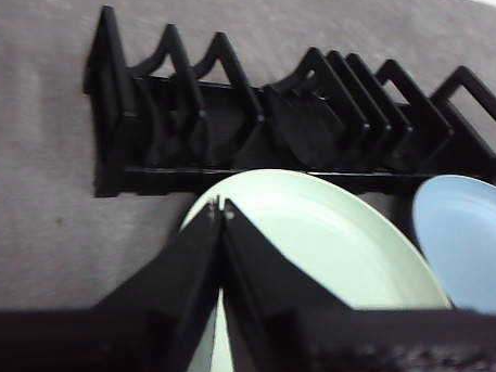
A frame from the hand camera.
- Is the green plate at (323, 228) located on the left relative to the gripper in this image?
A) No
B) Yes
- A
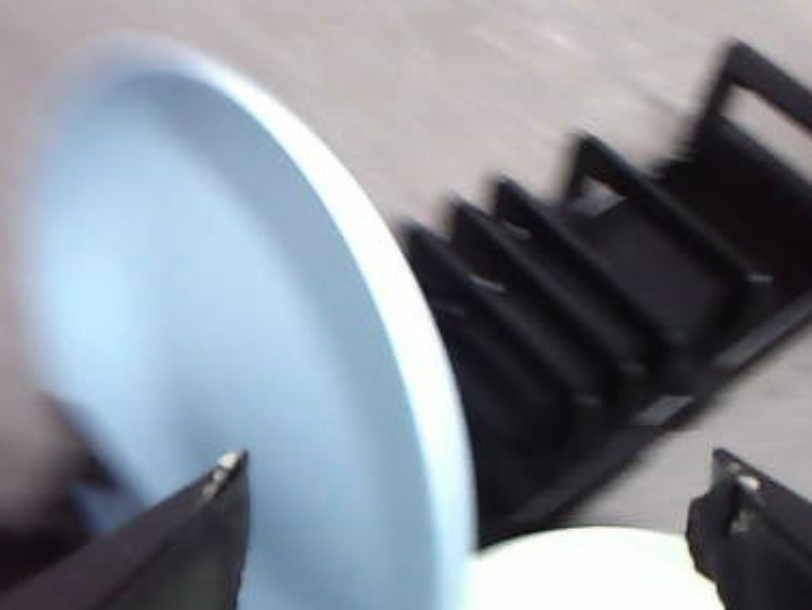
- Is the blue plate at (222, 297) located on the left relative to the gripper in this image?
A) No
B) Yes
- B
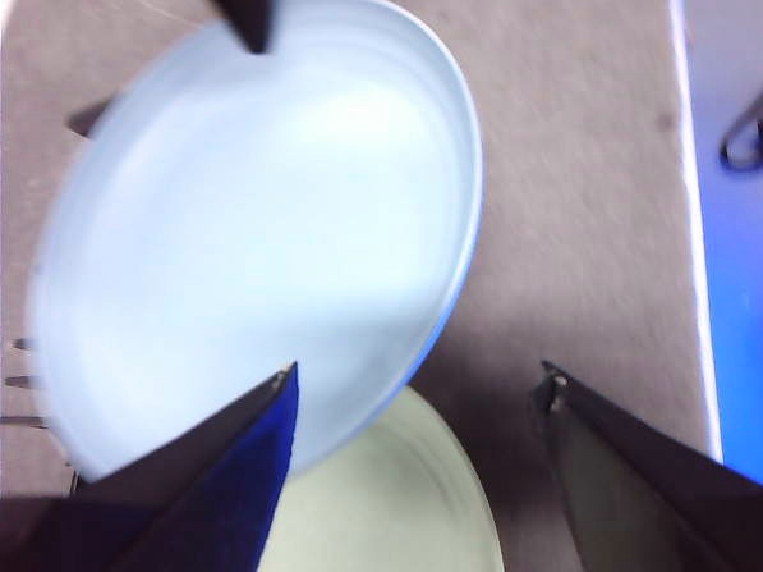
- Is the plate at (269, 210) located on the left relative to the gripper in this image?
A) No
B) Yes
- B
